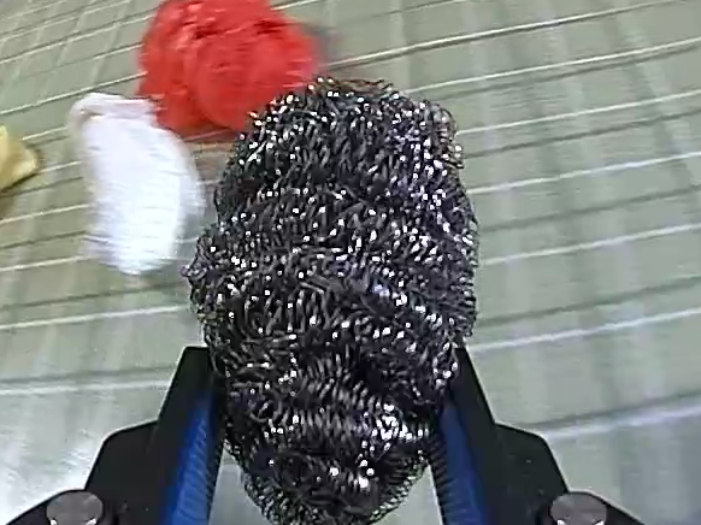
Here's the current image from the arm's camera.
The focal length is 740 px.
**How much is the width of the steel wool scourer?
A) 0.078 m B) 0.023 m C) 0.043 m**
C

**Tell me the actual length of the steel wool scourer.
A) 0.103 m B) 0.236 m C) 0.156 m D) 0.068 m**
D

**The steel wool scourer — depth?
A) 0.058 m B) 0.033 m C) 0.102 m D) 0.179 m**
C

